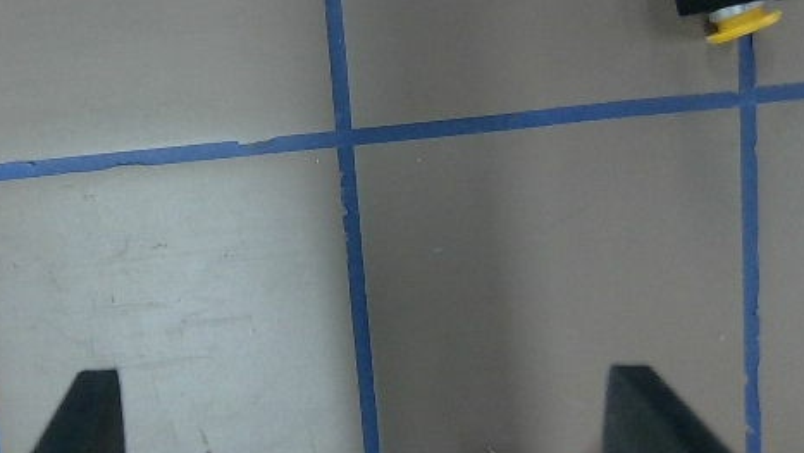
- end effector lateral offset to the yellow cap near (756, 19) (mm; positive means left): -227
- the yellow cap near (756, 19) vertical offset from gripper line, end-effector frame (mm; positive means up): 71
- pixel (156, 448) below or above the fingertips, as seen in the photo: below
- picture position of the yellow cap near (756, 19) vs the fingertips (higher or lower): higher
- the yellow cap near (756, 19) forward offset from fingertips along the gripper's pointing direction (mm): 302
